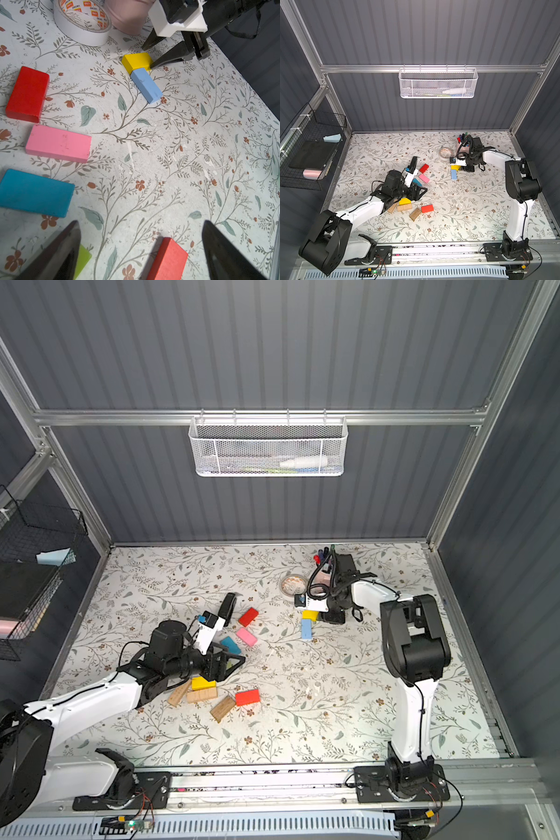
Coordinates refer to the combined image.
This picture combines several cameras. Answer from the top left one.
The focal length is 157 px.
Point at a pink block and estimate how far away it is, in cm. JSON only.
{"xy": [58, 143], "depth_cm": 16.9}
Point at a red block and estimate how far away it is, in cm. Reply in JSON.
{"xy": [27, 94], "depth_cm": 17.4}
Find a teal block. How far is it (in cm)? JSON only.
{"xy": [31, 193], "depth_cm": 14.1}
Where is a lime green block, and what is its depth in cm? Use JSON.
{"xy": [83, 258], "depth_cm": 13.8}
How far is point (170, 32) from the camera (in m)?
0.194
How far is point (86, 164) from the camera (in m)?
0.188
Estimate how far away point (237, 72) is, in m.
0.538
